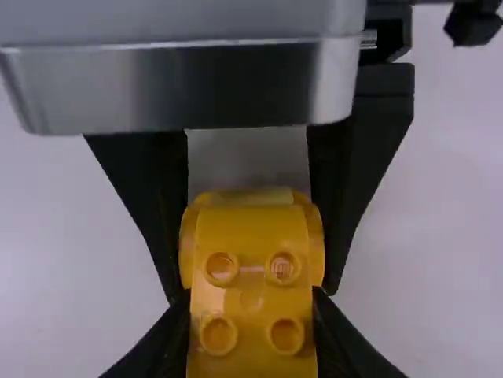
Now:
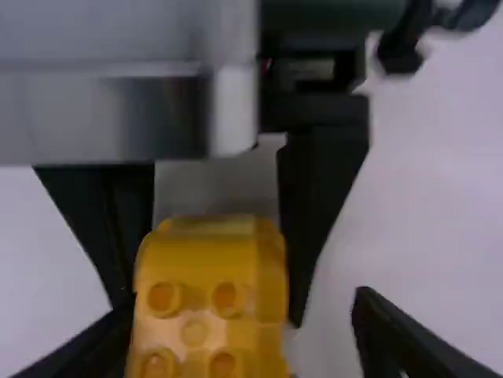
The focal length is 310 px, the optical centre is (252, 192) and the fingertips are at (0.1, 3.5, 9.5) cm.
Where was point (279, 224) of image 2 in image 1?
[311, 197]
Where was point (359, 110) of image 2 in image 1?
[406, 80]
